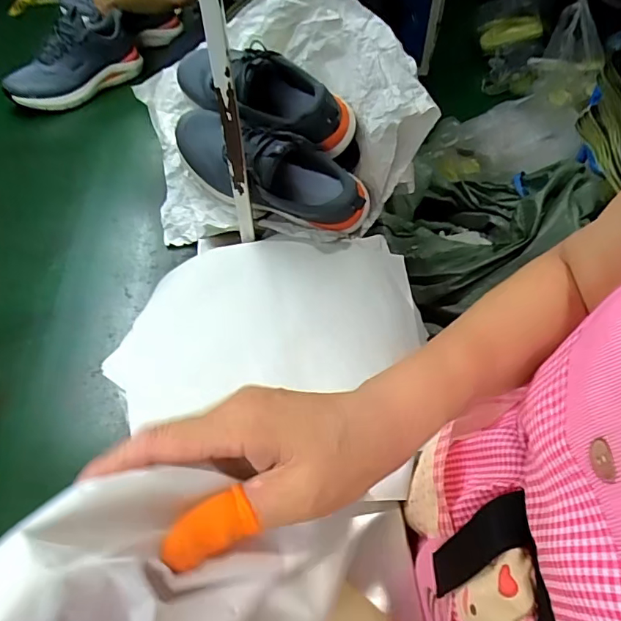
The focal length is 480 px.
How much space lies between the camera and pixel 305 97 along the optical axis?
772mm

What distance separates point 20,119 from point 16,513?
876 mm

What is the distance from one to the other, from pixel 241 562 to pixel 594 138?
1.30 metres

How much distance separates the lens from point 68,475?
1.926ft

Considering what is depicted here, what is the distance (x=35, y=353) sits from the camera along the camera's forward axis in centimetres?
68.2

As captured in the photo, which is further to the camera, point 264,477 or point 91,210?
point 91,210

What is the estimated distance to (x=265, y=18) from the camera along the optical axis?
0.84 metres

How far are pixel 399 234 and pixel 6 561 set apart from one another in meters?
1.02

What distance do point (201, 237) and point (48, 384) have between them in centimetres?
31.7

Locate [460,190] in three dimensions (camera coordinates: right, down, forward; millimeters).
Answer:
(381, -303, 1207)

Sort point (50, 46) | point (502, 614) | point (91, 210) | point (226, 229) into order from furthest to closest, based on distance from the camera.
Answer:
point (50, 46) → point (91, 210) → point (226, 229) → point (502, 614)

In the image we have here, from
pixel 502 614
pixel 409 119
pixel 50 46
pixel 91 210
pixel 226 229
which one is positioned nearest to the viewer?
pixel 502 614

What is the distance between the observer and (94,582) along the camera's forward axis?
0.527 feet

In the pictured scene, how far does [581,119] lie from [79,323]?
1238 millimetres

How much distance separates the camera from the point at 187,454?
202 millimetres

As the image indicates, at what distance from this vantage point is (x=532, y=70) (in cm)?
219.2

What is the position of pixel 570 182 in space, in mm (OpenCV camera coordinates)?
(545, -269, 996)

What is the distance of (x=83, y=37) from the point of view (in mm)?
1091

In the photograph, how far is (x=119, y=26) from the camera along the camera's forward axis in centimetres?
116.4

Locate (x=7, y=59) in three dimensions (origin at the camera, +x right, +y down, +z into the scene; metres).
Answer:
(-0.787, -0.651, 1.237)

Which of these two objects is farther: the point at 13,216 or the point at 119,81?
the point at 119,81

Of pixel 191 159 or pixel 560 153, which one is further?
pixel 560 153

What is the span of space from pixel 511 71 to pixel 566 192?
1.76 metres
